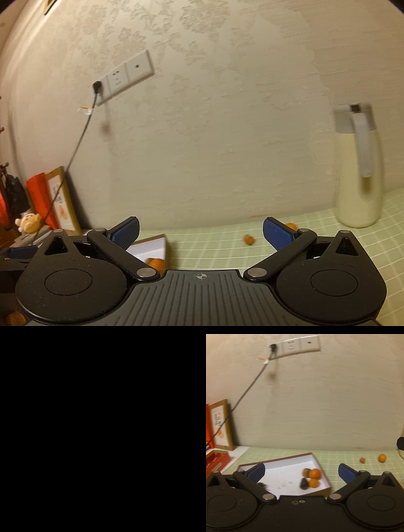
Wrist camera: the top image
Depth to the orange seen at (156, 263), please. Close to 37.8 cm.
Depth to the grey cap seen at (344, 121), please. Close to 28.5 cm.
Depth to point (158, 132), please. Close to 53.3 cm.
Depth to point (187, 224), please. Close to 60.0 cm.
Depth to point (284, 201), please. Close to 48.3 cm.
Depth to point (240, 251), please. Close to 40.5 cm.
